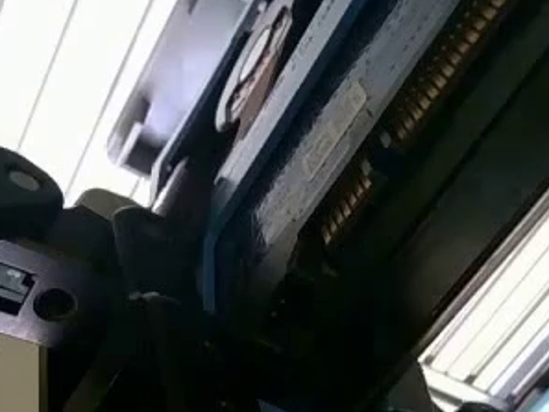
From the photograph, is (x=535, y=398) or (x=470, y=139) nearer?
(x=470, y=139)

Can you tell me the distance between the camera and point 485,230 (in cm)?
9.8

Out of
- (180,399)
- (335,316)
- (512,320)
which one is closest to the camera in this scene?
(180,399)

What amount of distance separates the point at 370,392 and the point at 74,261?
0.048 meters

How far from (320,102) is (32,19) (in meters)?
0.367

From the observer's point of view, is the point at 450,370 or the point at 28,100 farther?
the point at 450,370

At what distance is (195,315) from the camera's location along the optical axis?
0.330ft

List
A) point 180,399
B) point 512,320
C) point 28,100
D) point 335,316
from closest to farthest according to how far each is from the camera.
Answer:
point 180,399, point 335,316, point 28,100, point 512,320

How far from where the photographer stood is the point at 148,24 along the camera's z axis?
0.444 metres

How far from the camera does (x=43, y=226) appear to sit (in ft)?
0.355

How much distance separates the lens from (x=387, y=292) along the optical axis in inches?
4.12

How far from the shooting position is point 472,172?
0.098 metres

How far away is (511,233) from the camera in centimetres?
9.8

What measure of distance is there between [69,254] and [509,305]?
480mm

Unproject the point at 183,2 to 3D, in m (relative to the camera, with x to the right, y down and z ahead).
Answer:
(-0.053, -0.118, 0.433)

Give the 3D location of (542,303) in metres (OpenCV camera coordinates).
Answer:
(0.193, 0.072, 0.540)

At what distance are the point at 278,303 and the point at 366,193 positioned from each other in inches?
0.82

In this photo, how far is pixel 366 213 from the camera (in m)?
0.105

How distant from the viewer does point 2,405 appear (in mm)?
1485

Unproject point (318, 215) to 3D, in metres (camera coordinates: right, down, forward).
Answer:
(0.006, 0.002, 0.108)

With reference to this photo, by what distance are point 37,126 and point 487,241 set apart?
41.7cm
